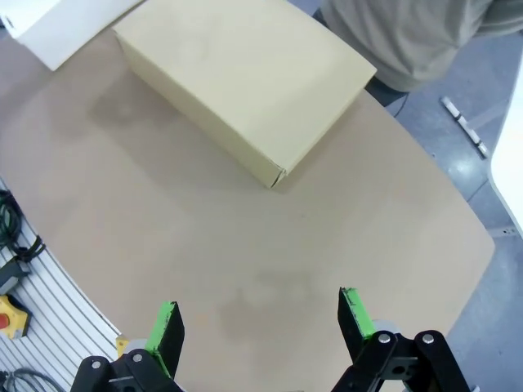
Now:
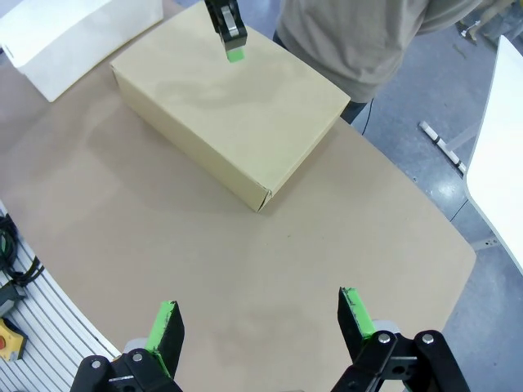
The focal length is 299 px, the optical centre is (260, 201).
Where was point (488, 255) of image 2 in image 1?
[502, 241]
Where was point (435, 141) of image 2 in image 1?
[457, 118]
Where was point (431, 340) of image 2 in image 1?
on the gripper
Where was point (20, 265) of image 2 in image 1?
[25, 240]
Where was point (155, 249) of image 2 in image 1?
[160, 227]
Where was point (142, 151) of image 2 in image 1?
[148, 121]
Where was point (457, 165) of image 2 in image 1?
[477, 144]
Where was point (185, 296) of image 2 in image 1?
[191, 277]
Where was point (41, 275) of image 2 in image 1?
[45, 250]
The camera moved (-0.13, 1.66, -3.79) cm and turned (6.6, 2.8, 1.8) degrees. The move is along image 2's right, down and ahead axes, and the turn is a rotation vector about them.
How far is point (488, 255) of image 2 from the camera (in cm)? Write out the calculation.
Same point in image 1: (502, 241)
Lens distortion: too large to triangulate
Estimated depth ≈ 148.9 cm
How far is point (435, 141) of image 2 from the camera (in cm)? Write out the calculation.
Same point in image 1: (457, 118)
Lens distortion: too large to triangulate
Estimated depth ≈ 166.5 cm
